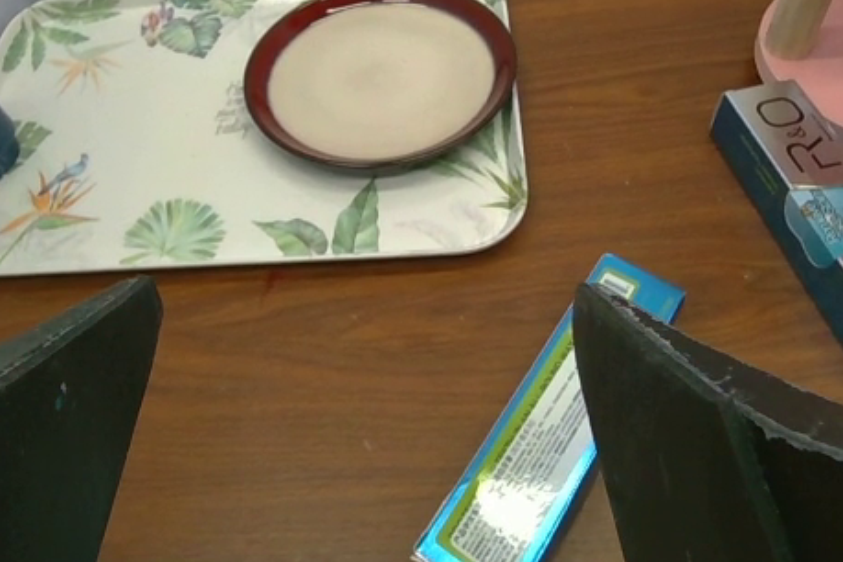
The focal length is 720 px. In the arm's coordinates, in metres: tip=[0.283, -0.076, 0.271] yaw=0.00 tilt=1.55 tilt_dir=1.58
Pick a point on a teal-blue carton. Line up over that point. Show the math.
Teal-blue carton: at (491, 533)
Where the gripper would land: (445, 555)
Offset right in the picture ≈ 0.021 m
Offset up in the picture ≈ 0.009 m
Picture right, in the arm's axes = (cos(yaw), sin(yaw)) = (cos(0.00), sin(0.00)) = (1.000, 0.000)
Picture up, in the arm's axes = (-sin(yaw), cos(yaw)) = (0.000, 1.000)
Move = offset right × picture right + offset up × picture up = 0.021 × (1.000, 0.000) + 0.009 × (0.000, 1.000) = (0.021, 0.009) m
New position = tip + move = (0.283, -0.076) + (0.021, 0.009) = (0.304, -0.067) m
Length of the move = √(0.021² + 0.009²) = 0.023 m
Lined up before moving (within 0.02 m)? 0.023 ≥ 0.02, so no
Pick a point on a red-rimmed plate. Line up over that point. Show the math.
Red-rimmed plate: at (381, 74)
Where the gripper would land: (445, 555)
Offset right in the picture ≈ -0.037 m
Offset up in the picture ≈ 0.339 m
Picture right, in the arm's axes = (cos(yaw), sin(yaw)) = (cos(0.00), sin(0.00)) = (1.000, 0.000)
Picture up, in the arm's axes = (-sin(yaw), cos(yaw)) = (0.000, 1.000)
Move = offset right × picture right + offset up × picture up = -0.037 × (1.000, 0.000) + 0.339 × (0.000, 1.000) = (-0.037, 0.339) m
New position = tip + move = (0.283, -0.076) + (-0.037, 0.339) = (0.246, 0.263) m
Length of the move = √((-0.037)² + 0.339²) = 0.341 m
Lined up before moving (within 0.02 m)? 0.341 ≥ 0.02, so no
